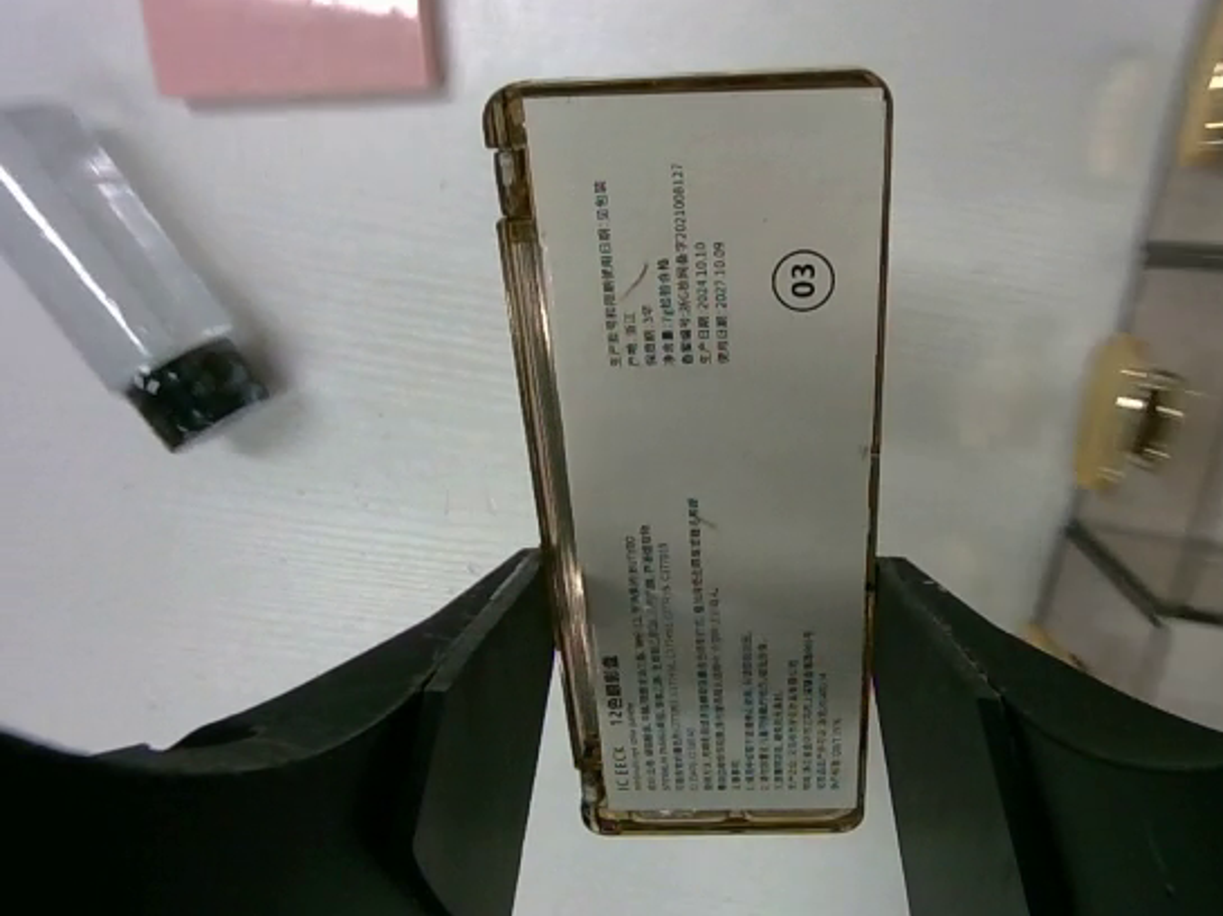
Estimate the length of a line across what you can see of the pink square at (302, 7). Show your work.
Physical size ≈ 7.9 cm
Endpoints: (142, 7), (431, 7)
Size in pixels = 431 - 142 = 289 px
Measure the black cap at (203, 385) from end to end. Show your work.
Physical size ≈ 2.8 cm
Endpoints: (146, 419), (245, 362)
Size in pixels = sqrt((245 - 146)^2 + (419 - 362)^2) = 114 px
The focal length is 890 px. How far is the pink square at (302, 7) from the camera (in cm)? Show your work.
Depth = focal length * physical size / size in pixels = 890 * 7.9 / 289 = 24.3 cm
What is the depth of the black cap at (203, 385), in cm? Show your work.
Depth = focal length * physical size / size in pixels = 890 * 2.8 / 114 = 21.9 cm
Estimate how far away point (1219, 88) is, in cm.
19.1
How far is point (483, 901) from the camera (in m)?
0.10
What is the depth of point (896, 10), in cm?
22.5
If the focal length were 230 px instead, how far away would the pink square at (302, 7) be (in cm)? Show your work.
Depth = focal length * physical size / size in pixels = 230 * 7.9 / 289 = 6.3 cm
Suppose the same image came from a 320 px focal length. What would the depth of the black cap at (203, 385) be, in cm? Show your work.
Depth = focal length * physical size / size in pixels = 320 * 2.8 / 114 = 7.9 cm
